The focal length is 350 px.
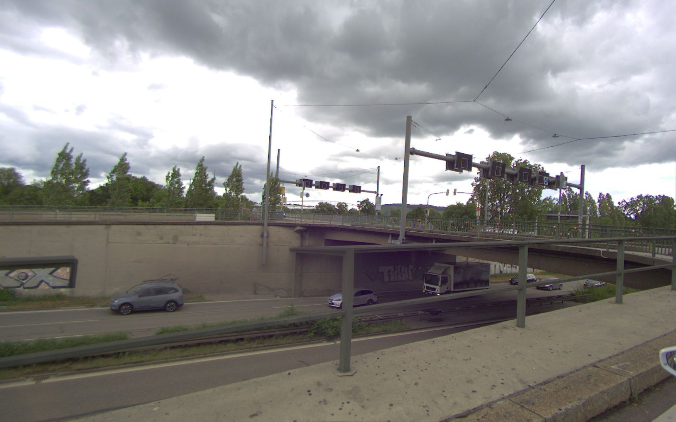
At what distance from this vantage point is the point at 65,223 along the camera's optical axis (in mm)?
26713

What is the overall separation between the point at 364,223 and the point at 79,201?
1341 inches

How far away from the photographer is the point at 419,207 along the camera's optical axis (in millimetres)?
68125

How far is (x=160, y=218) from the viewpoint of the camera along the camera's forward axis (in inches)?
1176

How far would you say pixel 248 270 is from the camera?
33.7m

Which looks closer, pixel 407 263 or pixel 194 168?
pixel 407 263

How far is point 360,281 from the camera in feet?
132

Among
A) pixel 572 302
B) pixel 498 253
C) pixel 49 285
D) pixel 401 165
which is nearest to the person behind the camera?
pixel 498 253

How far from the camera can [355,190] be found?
61.6 m

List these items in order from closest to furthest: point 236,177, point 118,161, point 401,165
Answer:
point 401,165
point 118,161
point 236,177

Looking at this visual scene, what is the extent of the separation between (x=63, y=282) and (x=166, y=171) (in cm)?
1740

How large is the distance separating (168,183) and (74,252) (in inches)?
613

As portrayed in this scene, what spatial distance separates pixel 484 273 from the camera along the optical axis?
38166 mm

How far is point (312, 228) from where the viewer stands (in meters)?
37.3

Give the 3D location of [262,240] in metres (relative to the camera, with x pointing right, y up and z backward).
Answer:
(-7.79, -2.53, -34.35)

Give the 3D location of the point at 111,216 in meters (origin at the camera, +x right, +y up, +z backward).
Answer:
(-22.21, -0.27, -33.55)

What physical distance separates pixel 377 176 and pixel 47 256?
158ft

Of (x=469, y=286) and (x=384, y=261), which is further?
(x=384, y=261)

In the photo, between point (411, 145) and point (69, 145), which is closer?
point (411, 145)

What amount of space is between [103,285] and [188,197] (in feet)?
66.3

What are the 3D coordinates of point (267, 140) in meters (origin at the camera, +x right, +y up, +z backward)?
(-7.18, 6.96, -34.12)

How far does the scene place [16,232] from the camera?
25295 mm

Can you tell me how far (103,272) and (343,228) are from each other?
67.1ft
